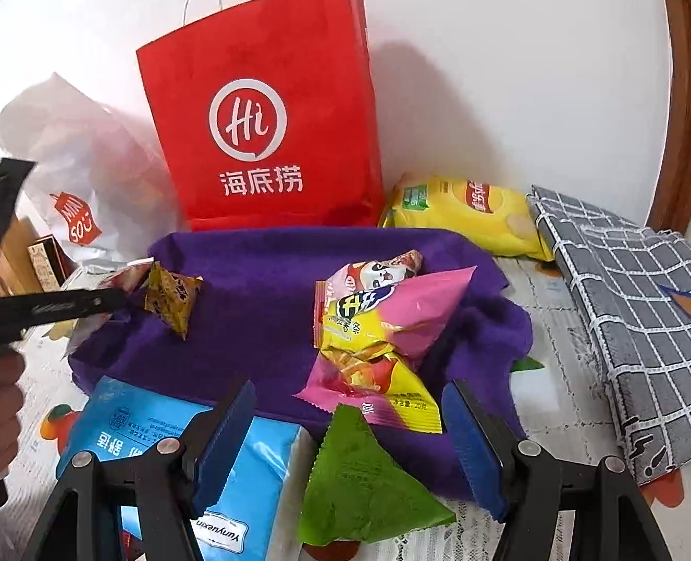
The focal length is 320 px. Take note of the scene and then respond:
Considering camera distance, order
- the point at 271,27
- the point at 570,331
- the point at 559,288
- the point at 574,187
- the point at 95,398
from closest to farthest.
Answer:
the point at 95,398
the point at 271,27
the point at 570,331
the point at 559,288
the point at 574,187

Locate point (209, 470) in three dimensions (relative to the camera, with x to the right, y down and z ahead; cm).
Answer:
(-3.4, 4.7, 6.4)

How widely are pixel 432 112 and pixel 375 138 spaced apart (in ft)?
0.314

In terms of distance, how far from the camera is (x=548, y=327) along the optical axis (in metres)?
0.232

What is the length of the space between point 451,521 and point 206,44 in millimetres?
402

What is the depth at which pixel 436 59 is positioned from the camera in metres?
0.302

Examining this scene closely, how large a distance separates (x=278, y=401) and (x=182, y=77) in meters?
0.305

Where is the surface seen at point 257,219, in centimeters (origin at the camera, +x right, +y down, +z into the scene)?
(-9.4, -6.6, 33.2)

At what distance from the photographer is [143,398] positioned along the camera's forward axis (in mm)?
149

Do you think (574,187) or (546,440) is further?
(574,187)

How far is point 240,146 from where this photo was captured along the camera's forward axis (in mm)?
281

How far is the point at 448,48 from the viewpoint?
0.290 meters

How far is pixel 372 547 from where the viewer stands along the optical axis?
128mm

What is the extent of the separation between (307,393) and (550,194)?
0.373 m

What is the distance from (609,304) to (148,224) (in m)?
0.488

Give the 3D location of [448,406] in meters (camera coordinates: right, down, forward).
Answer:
(0.034, 0.041, 0.097)

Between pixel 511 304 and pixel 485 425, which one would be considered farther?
pixel 511 304

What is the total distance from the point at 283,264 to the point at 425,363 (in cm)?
19.6

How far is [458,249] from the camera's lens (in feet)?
0.861

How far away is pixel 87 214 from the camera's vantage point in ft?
1.013

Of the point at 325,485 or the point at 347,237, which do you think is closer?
the point at 325,485

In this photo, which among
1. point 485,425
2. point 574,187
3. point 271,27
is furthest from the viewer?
point 574,187

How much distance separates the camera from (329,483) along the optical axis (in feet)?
0.370
